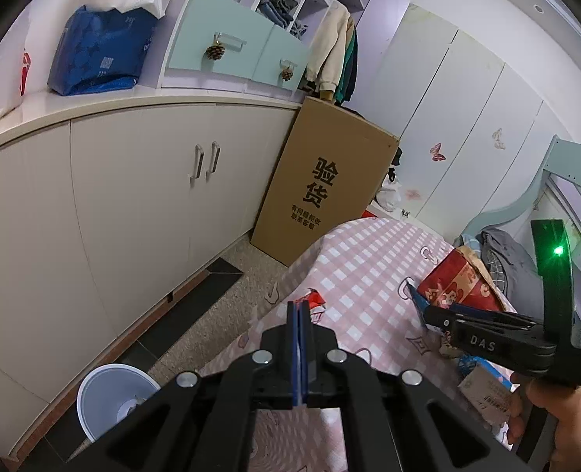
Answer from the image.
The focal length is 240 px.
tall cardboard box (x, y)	(325, 182)
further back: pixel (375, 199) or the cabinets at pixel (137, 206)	pixel (375, 199)
